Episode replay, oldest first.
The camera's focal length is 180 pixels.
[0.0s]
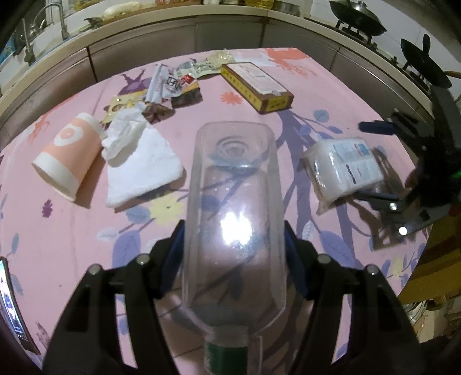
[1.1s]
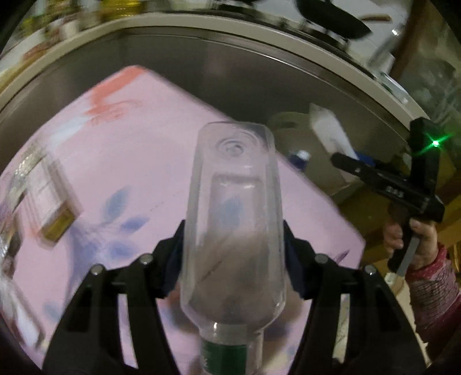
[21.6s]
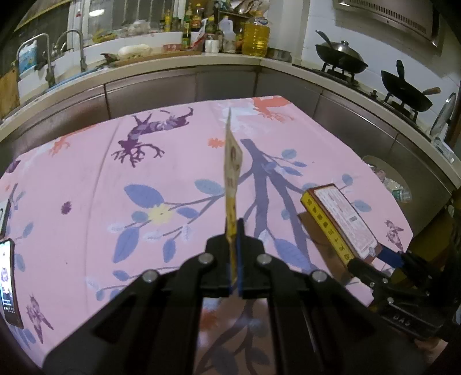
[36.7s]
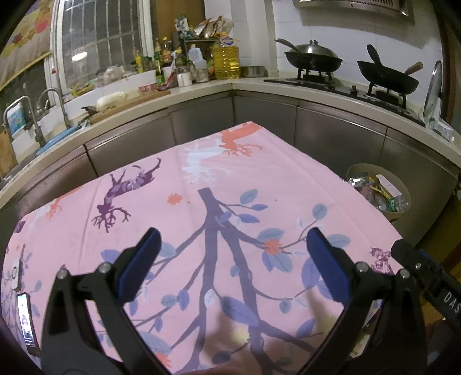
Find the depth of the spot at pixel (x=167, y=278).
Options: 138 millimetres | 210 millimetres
210 millimetres
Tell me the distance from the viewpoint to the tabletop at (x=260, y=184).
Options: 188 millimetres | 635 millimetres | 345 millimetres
345 millimetres
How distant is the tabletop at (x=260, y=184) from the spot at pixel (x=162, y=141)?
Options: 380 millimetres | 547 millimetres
547 millimetres
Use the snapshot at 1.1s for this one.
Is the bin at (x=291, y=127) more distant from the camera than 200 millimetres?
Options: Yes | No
Yes
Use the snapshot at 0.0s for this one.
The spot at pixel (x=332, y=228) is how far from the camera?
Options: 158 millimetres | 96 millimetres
158 millimetres
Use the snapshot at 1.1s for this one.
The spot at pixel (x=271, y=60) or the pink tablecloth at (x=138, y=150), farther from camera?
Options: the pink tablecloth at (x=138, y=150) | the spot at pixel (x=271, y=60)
the spot at pixel (x=271, y=60)
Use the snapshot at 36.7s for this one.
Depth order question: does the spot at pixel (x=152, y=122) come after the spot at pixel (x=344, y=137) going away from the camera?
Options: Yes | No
Yes
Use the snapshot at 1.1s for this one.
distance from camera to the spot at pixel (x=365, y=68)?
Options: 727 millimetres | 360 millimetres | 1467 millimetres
360 millimetres
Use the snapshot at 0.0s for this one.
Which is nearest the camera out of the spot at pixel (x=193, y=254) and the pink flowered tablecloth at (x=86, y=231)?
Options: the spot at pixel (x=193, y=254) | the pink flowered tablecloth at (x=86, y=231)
the spot at pixel (x=193, y=254)
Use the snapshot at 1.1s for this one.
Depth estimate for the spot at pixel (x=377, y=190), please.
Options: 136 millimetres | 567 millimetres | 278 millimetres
136 millimetres
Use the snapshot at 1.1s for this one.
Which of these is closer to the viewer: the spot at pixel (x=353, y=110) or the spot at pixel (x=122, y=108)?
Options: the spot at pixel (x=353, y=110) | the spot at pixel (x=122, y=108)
the spot at pixel (x=122, y=108)
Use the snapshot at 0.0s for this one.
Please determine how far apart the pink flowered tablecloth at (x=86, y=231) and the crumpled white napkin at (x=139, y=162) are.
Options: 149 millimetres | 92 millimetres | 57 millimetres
92 millimetres
